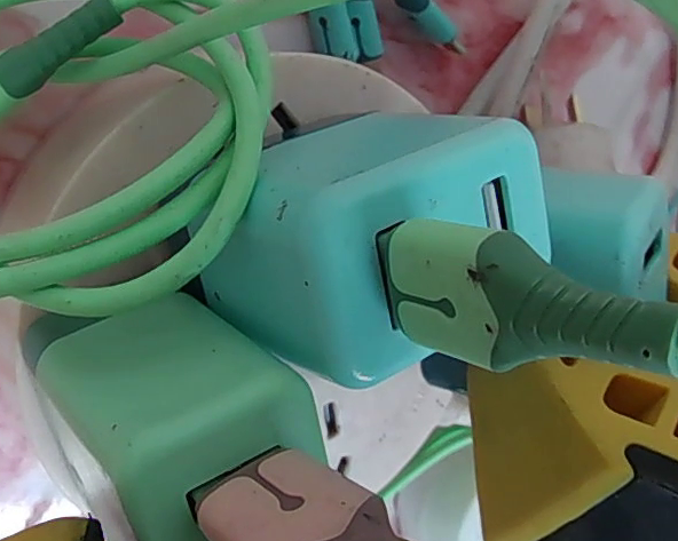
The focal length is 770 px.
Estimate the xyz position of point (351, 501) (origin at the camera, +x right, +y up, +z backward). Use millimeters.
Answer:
(2, -24, -77)

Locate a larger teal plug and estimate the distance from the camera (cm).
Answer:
(312, 248), 8.7 cm

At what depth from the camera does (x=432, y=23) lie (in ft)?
0.589

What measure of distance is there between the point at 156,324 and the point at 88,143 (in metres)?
0.034

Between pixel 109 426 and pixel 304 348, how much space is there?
0.025 meters

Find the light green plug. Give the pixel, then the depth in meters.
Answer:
(166,424), 0.081 meters

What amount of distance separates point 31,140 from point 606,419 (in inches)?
4.31

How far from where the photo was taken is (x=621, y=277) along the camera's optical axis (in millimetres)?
119

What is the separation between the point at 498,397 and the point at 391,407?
0.119 feet

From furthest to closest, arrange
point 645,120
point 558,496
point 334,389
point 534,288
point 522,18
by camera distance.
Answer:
point 645,120 → point 522,18 → point 334,389 → point 558,496 → point 534,288

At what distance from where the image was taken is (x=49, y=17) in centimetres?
12.8

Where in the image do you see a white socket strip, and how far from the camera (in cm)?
[132, 138], 11.2 cm

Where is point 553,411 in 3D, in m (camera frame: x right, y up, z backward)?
(0.034, -0.022, -0.114)

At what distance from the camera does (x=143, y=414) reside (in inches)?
3.23

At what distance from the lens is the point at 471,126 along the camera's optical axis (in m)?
0.099

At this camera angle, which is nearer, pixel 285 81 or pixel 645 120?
pixel 285 81

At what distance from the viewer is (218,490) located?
81 mm

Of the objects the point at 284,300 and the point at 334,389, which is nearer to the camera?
the point at 284,300

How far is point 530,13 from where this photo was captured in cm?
20.4

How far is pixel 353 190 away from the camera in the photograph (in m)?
0.088
